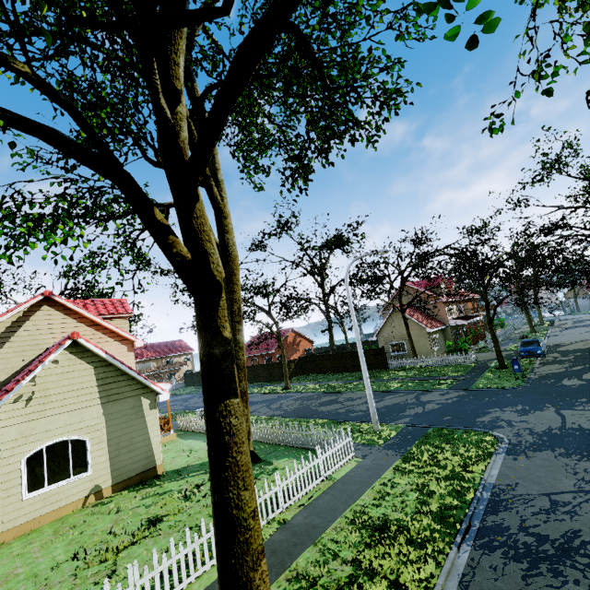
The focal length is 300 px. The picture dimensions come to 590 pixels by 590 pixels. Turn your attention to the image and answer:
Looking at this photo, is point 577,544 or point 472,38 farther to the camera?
point 577,544

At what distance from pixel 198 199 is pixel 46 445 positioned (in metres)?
11.6

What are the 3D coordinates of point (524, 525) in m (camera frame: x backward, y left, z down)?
(-6.64, -5.16, 5.20)

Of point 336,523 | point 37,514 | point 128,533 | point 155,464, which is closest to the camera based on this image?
point 336,523

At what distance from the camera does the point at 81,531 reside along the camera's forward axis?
368 inches

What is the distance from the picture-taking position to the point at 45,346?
15.3 metres

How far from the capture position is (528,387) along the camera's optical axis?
1680 cm

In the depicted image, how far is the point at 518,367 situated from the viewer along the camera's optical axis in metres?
18.9

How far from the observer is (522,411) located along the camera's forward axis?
13.4 metres

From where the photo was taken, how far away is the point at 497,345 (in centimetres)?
2228

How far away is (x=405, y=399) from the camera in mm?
19016

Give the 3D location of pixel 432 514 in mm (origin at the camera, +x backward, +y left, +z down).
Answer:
(-7559, -3531, 5634)

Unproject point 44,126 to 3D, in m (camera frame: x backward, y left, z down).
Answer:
(-4.87, 4.13, -2.78)

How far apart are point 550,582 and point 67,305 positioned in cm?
2064

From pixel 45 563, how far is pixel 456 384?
21.7m

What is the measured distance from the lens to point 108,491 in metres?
11.8

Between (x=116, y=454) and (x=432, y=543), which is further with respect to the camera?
(x=116, y=454)

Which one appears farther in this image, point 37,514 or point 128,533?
point 37,514

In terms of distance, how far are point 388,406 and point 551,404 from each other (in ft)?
25.7

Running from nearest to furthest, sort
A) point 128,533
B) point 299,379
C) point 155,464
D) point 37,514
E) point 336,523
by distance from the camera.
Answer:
point 336,523
point 128,533
point 37,514
point 155,464
point 299,379

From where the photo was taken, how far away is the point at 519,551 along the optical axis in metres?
6.00

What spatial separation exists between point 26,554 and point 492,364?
95.6 ft

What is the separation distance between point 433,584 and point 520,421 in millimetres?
9512
